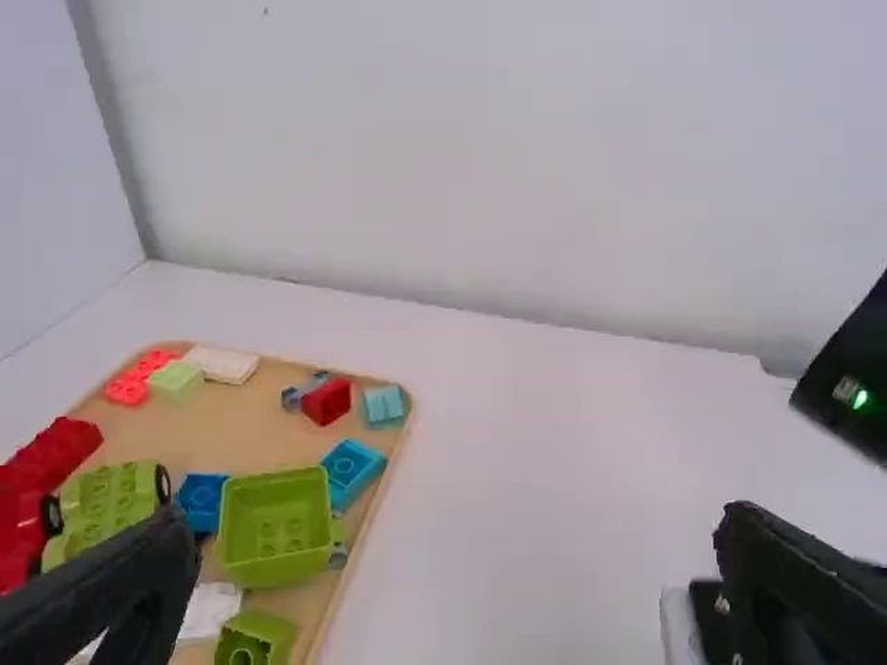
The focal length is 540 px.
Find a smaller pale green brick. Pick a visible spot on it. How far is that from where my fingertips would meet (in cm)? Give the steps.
Where the fingertips would meet: pixel (458, 534), depth ~ 9.5 cm
Smaller pale green brick: pixel (176, 380), depth ~ 45.4 cm
Ahead = object depth - fingertip depth = 45.4 - 9.5 = 35.9 cm
Right of the fingertips ~ -23.6 cm
Down from the fingertips ~ 0.1 cm
Total distance = sqrt(ahead**2 + right**2 + down**2) = sqrt(35.9**2 + (-23.6)**2 + 0.1**2) = 43.0 cm
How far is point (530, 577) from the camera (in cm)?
35.1
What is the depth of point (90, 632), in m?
0.069
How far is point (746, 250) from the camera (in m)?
0.536
